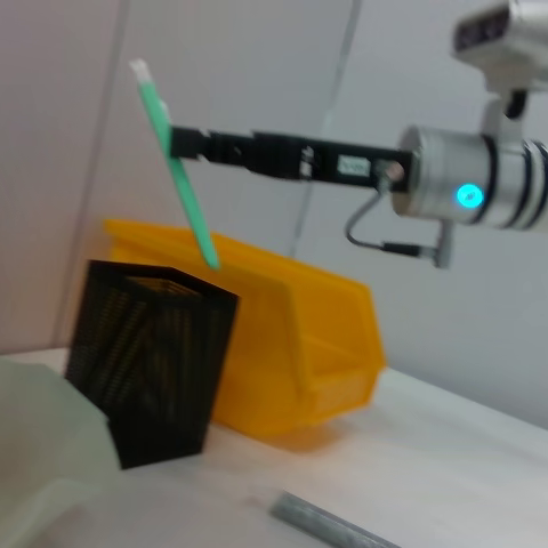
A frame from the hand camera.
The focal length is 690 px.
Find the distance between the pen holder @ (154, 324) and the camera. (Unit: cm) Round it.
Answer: About 40 cm
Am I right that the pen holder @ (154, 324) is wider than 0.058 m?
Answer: Yep
